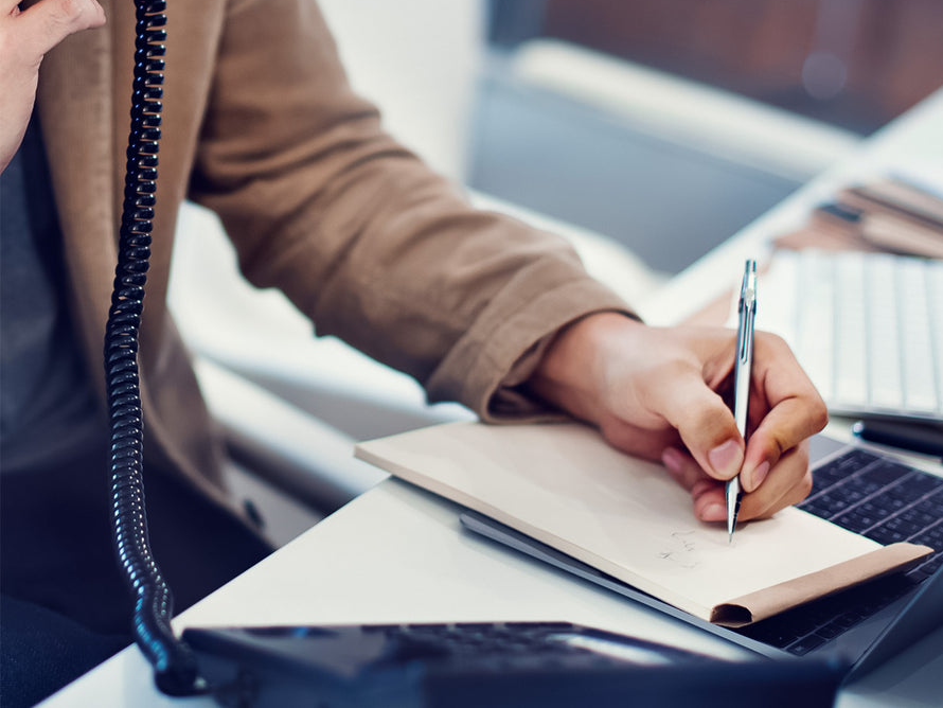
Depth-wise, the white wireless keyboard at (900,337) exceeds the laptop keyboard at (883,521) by 17.1 centimeters.
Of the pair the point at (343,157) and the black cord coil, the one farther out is the point at (343,157).
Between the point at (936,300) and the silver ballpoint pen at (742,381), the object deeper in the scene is the point at (936,300).
